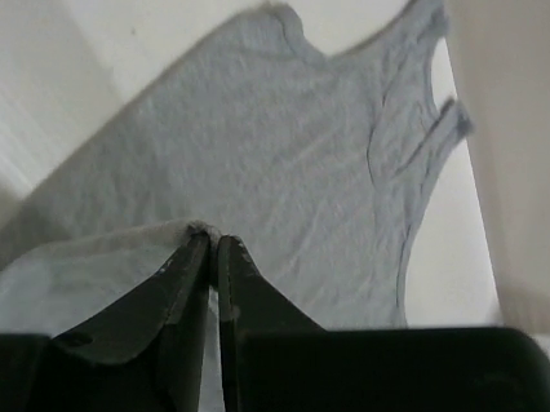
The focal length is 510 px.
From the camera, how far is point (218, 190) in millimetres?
316

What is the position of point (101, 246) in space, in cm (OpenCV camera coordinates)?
(-8.4, 1.9, 23.8)

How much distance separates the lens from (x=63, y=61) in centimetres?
22.5

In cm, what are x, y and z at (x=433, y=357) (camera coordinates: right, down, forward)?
(1.0, 1.0, 3.4)

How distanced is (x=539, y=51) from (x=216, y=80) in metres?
0.404

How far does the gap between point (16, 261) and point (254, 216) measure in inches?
6.59

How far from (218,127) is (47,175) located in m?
0.114

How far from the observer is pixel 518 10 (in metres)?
0.525

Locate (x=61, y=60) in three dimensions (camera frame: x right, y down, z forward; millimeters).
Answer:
(-100, -68, 224)

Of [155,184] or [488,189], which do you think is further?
[488,189]

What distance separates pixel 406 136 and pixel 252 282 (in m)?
0.432

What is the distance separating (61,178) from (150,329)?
0.584 feet

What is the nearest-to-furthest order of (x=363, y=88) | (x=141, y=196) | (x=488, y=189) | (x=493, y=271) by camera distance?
1. (x=141, y=196)
2. (x=363, y=88)
3. (x=488, y=189)
4. (x=493, y=271)

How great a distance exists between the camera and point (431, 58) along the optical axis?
1.729 feet

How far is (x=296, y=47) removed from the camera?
355 mm

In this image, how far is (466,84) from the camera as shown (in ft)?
2.024

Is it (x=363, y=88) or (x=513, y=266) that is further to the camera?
(x=513, y=266)

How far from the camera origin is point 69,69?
0.228 metres

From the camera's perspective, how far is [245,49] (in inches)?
12.46

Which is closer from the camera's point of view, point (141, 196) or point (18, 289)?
point (18, 289)

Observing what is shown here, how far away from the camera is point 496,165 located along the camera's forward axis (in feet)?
2.246

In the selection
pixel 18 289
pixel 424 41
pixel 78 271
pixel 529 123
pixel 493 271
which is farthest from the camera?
pixel 493 271

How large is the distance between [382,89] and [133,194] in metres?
0.274
